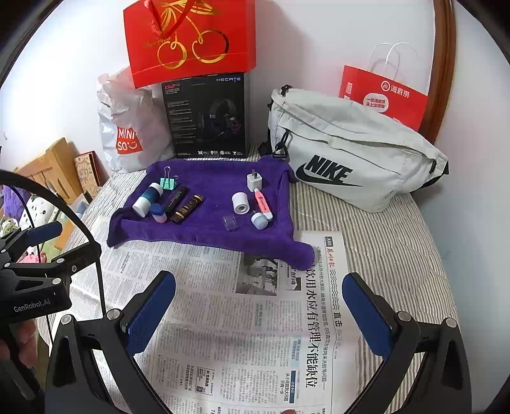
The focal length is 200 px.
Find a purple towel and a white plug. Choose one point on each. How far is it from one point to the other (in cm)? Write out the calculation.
Purple towel: pixel (215, 180), depth ≈ 43.8 cm
White plug: pixel (254, 180), depth ≈ 39.6 cm
Offset across the image ≈ 9.2 cm
Depth offset = 43.8 − 39.6 = 4.2 cm
Distance = √(offset across the image² + depth offset²) = √(9.2² + 4.2²) = 10.1 cm
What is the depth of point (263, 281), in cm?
28.2
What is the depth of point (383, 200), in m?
0.342
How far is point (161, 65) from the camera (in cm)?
30.9
